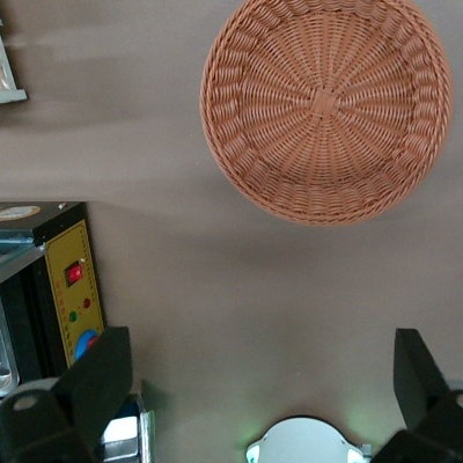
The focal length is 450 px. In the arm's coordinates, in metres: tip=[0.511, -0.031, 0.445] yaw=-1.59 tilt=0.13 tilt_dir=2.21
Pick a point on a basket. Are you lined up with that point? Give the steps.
Basket: at (324, 98)
Where the gripper would land: (320, 151)
Offset right in the image ≈ 0.005 m
Offset up in the image ≈ 0.066 m
Image right, in the arm's axes = (cos(yaw), sin(yaw)) = (cos(-1.59), sin(-1.59)) = (-0.019, -1.000)
Image up, in the arm's axes = (-sin(yaw), cos(yaw)) = (1.000, -0.019)
Move = offset right * image right + offset up * image up = 0.005 * (-0.019, -1.000) + 0.066 * (1.000, -0.019) = (0.066, -0.006) m
New position = tip + move = (0.511, -0.031) + (0.066, -0.006) = (0.577, -0.037) m
Distance to move = sqrt(0.066^2 + (-0.006)^2) = 0.066 m
Lined up (within 0.02 m)? 0.066 >= 0.02, so no
